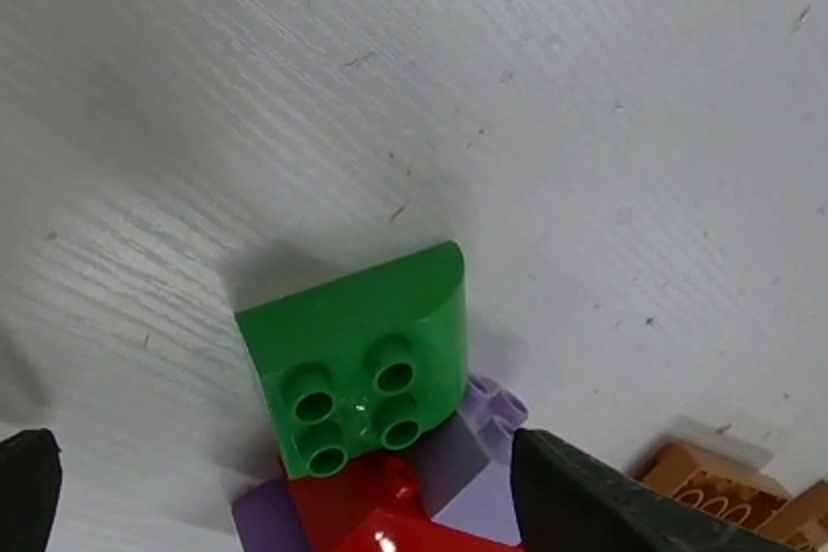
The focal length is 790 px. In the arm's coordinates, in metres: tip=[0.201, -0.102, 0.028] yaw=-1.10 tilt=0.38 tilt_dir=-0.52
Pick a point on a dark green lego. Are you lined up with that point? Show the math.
Dark green lego: pixel (359, 355)
Where the gripper would land: (277, 441)
Gap right in the image: about 0.017 m
Gap up in the image: about 0.017 m
Image right, in the arm's axes = (cos(yaw), sin(yaw)) = (cos(-1.10), sin(-1.10)) = (0.454, -0.891)
Image up, in the arm's axes = (-sin(yaw), cos(yaw)) = (0.891, 0.454)
Move = gap right * image right + gap up * image up = 0.017 * (0.454, -0.891) + 0.017 * (0.891, 0.454) = (0.023, -0.007) m
Goal = tip + move = (0.201, -0.102) + (0.023, -0.007) = (0.224, -0.109) m
Distance to move = sqrt(0.023^2 + (-0.007)^2) = 0.024 m
Lined up (within 0.02 m)? 0.024 >= 0.02, so no
